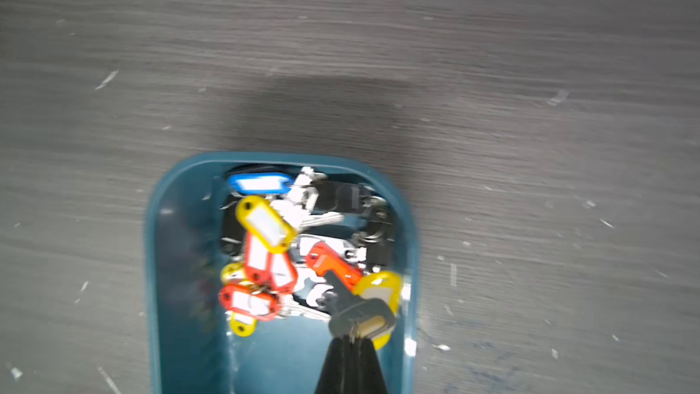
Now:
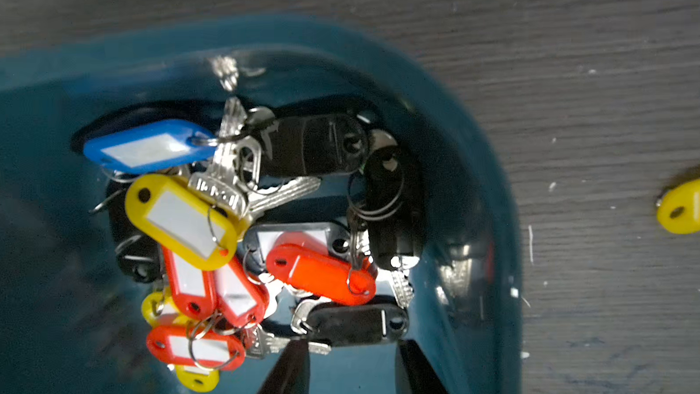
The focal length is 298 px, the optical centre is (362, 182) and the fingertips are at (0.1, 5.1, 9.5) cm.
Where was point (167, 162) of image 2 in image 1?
[266, 191]
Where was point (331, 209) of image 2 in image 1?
[346, 233]
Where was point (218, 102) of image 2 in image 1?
[298, 166]
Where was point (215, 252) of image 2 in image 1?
[278, 244]
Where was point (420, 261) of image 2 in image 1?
[389, 271]
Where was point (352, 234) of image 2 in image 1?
[355, 249]
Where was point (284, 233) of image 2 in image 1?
[319, 241]
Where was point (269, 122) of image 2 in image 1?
[324, 181]
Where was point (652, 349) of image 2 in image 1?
[522, 357]
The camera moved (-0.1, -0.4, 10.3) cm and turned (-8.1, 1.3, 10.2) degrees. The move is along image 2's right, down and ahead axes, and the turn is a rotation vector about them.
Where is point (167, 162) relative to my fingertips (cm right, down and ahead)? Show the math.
Same point in image 1: (266, 191)
Lens distortion: small
Corrected for the turn = (266, 191) rotated by (8.1, -1.3, -10.2) degrees = (258, 167)
Parallax in x = 258 - 167 = 91 px
Pixels from centre = 258 - 362 = -104 px
Depth = (focal length * move right - pixels from centre * move ahead) / parallax = (298 * (-0.1) - (-104) * 10.3) / 91 = (-29.8 - (-1071.2)) / 91 = 1041.4 / 91 = 11.4 cm
Right of the camera = (x - centre x) * depth / focal length = (167 - 362) * 11.4 / 298 = -7.5 cm
Down from the camera = (y - centre y) * depth / focal length = (162 - 182) * 11.4 / 298 = -0.8 cm
From the fingertips = (right, down, depth) - fingertips = (-7.5, -0.8, 11.4) - (0.1, 5.1, 9.5) = (-7.6, -5.9, 1.9) cm
Would closing now pinch that exact spot? no
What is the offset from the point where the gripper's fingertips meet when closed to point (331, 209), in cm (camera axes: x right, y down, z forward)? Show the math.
Same point in image 1: (346, 233)
Lens distortion: small, but non-square pixels can throw off triangulation
Estimated depth ~ 11.7 cm
Right of the camera = (x - centre x) * depth / focal length = (331 - 362) * 11.7 / 298 = -1.2 cm
Down from the camera = (y - centre y) * depth / focal length = (209 - 182) * 11.7 / 298 = 1.1 cm
From the fingertips = (right, down, depth) - fingertips = (-1.2, 1.1, 11.7) - (0.1, 5.1, 9.5) = (-1.3, -4.0, 2.2) cm
Would closing now pinch that exact spot? no
